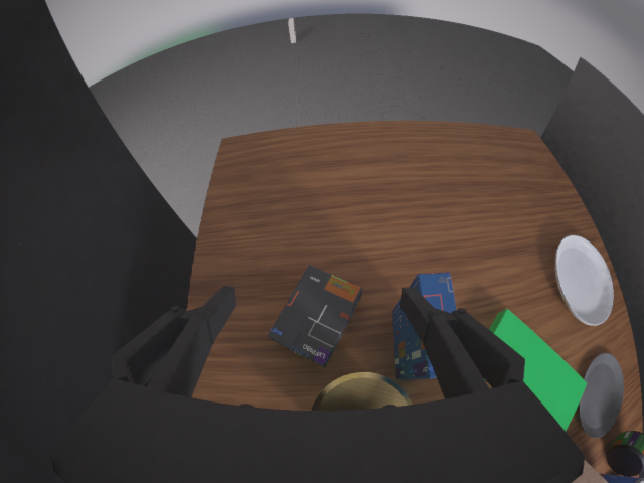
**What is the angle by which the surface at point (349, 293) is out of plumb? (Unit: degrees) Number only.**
90

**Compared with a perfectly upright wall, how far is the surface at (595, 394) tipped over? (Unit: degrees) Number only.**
90

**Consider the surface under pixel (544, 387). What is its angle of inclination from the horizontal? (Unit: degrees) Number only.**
0

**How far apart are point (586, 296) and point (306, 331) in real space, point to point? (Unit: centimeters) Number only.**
43.0

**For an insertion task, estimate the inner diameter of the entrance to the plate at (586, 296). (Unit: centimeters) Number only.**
15.1

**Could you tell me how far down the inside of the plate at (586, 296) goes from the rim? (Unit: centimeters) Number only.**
1.5

